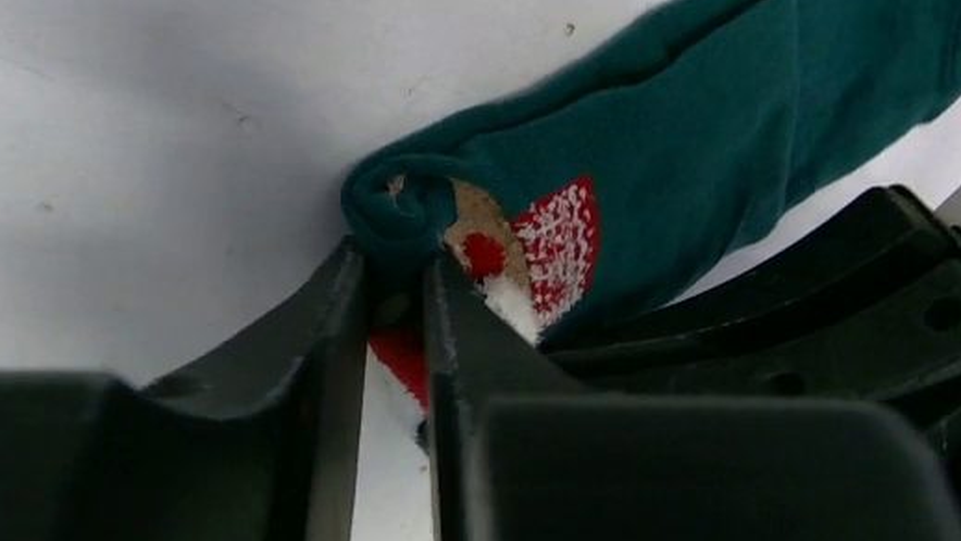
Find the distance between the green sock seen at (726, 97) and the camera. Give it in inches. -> approximately 7.5 inches
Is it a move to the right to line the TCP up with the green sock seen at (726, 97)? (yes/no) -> yes
